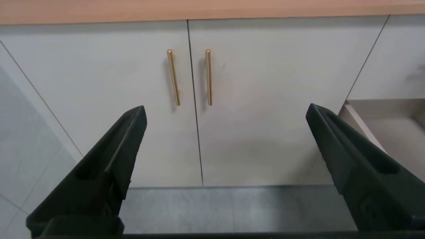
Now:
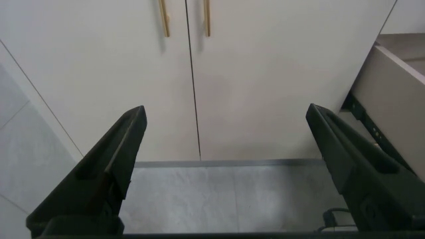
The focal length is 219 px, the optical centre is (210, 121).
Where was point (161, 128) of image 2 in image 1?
[169, 163]
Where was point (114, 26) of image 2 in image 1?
[135, 96]
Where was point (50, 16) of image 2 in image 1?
[85, 90]
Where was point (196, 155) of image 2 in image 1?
[198, 181]
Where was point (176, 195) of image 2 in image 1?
[182, 215]
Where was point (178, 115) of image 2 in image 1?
[185, 154]
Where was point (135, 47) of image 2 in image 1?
[151, 109]
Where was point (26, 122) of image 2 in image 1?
[60, 162]
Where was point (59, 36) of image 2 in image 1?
[91, 102]
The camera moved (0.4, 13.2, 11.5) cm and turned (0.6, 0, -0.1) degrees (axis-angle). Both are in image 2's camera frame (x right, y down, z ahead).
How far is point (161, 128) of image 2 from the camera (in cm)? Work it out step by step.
In image 1: (169, 163)
Lens distortion: small
With the camera's turn undone = (169, 163) rotated by (-0.6, 0, 0.1) degrees = (169, 165)
Disparity in y = 165 − 128 = 37 px
Pixels from centre = 165 − 121 = 44 px
Depth = (focal length × move down − pixels from centre × move ahead) ÷ disparity = (219 × 13.2 − 44 × 11.5) ÷ 37 = (2890.8 − 506) ÷ 37 = 2384.8 ÷ 37 = 64.5 cm
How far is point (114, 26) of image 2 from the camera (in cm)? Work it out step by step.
In image 1: (135, 96)
Lens distortion: small
With the camera's turn undone = (135, 96) rotated by (-0.6, 0, 0.1) degrees = (135, 98)
Disparity in y = 98 − 26 = 72 px
Pixels from centre = 98 − 121 = -23 px
Depth = (focal length × move down − pixels from centre × move ahead) ÷ disparity = (219 × 13.2 − (-23) × 11.5) ÷ 72 = (2890.8 − (-264.5)) ÷ 72 = 3155.3 ÷ 72 = 43.8 cm
